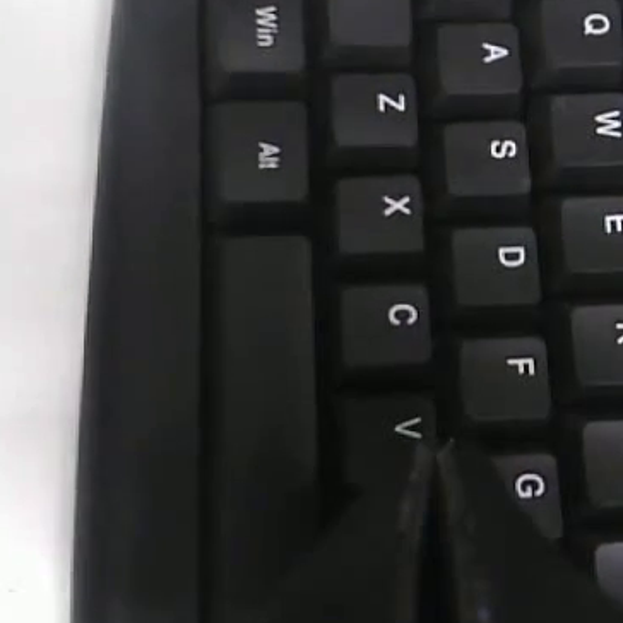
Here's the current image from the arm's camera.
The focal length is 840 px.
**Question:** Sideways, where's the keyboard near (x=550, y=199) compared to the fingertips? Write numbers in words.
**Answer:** right by twenty-one millimetres

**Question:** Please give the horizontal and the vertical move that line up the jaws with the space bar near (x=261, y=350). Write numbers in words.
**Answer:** left by twenty-seven millimetres, up by twenty millimetres

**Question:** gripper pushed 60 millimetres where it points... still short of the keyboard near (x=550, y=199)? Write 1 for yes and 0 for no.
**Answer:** 0

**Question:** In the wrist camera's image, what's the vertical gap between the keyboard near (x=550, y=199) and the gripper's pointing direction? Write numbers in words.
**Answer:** up by forty-one millimetres

